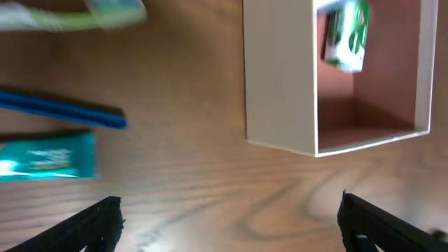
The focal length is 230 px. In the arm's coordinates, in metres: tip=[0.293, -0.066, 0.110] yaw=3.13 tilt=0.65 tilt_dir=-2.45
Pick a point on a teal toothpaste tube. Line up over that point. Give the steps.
Teal toothpaste tube: pixel (45, 157)
Going straight down, the gripper lands at: (155, 156)
Gap right in the picture ≈ -0.076 m
Gap up in the picture ≈ 0.007 m
Picture right, in the arm's axes = (cos(yaw), sin(yaw)) = (cos(3.13), sin(3.13)) = (-1.000, 0.012)
Picture up, in the arm's axes = (-sin(yaw), cos(yaw)) = (-0.012, -1.000)
Move = gap right · picture right + gap up · picture up = -0.076 · (-1.000, 0.012) + 0.007 · (-0.012, -1.000) = (0.076, -0.008) m
New position = tip + move = (0.293, -0.066) + (0.076, -0.008) = (0.369, -0.074) m
Length of the move = √(0.076² + (-0.008)²) = 0.076 m
Lined up already (within 0.02 m)? 0.076 ≥ 0.02, so no
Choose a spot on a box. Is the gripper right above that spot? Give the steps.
Box: pixel (280, 77)
Going straight down, the gripper lands at: (155, 156)
Gap right in the picture ≈ 0.089 m
Gap up in the picture ≈ 0.069 m
Picture right, in the arm's axes = (cos(yaw), sin(yaw)) = (cos(3.13), sin(3.13)) = (-1.000, 0.012)
Picture up, in the arm's axes = (-sin(yaw), cos(yaw)) = (-0.012, -1.000)
Move = gap right · picture right + gap up · picture up = 0.089 · (-1.000, 0.012) + 0.069 · (-0.012, -1.000) = (-0.090, -0.068) m
New position = tip + move = (0.293, -0.066) + (-0.090, -0.068) = (0.203, -0.134) m
Length of the move = √((-0.090)² + (-0.068)²) = 0.113 m
Lined up (within 0.02 m)? 0.113 ≥ 0.02, so no
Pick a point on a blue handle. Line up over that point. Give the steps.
Blue handle: pixel (63, 110)
Going straight down, the gripper lands at: (155, 156)
Gap right in the picture ≈ -0.066 m
Gap up in the picture ≈ 0.039 m
Picture right, in the arm's axes = (cos(yaw), sin(yaw)) = (cos(3.13), sin(3.13)) = (-1.000, 0.012)
Picture up, in the arm's axes = (-sin(yaw), cos(yaw)) = (-0.012, -1.000)
Move = gap right · picture right + gap up · picture up = -0.066 · (-1.000, 0.012) + 0.039 · (-0.012, -1.000) = (0.066, -0.040) m
New position = tip + move = (0.293, -0.066) + (0.066, -0.040) = (0.359, -0.106) m
Length of the move = √(0.066² + (-0.040)²) = 0.077 m
Lined up already (within 0.02 m)? 0.077 ≥ 0.02, so no
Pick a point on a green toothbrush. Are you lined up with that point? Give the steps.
Green toothbrush: pixel (77, 16)
Going straight down, the gripper lands at: (155, 156)
Gap right in the picture ≈ -0.056 m
Gap up in the picture ≈ 0.108 m
Picture right, in the arm's axes = (cos(yaw), sin(yaw)) = (cos(3.13), sin(3.13)) = (-1.000, 0.012)
Picture up, in the arm's axes = (-sin(yaw), cos(yaw)) = (-0.012, -1.000)
Move = gap right · picture right + gap up · picture up = -0.056 · (-1.000, 0.012) + 0.108 · (-0.012, -1.000) = (0.055, -0.109) m
New position = tip + move = (0.293, -0.066) + (0.055, -0.109) = (0.348, -0.175) m
Length of the move = √(0.055² + (-0.109)²) = 0.122 m
Lined up (within 0.02 m)? 0.122 ≥ 0.02, so no
